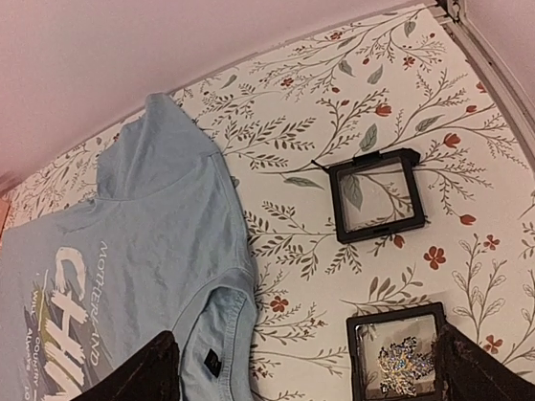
How far ahead along the tool axis is the blue cloth @ (x=144, y=259) from the TCP? Reply in plain English.
Answer: Something like 19.3 cm.
Operator question: is the brooch @ (x=403, y=366) on the right of the gripper? Reply YES or NO.
Answer: YES
So is the blue cloth @ (x=144, y=259) left of the fingers, or right of them? Reply in plain English.
Answer: The blue cloth @ (x=144, y=259)? left.
Depth estimate for the brooch @ (x=403, y=366), please. Reply in plain English.
Answer: Maybe 19.0 cm.
According to the camera on the gripper, do we move up or down to point at the brooch @ (x=403, y=366)? Reply in plain English.
Answer: Down, in its own frame.
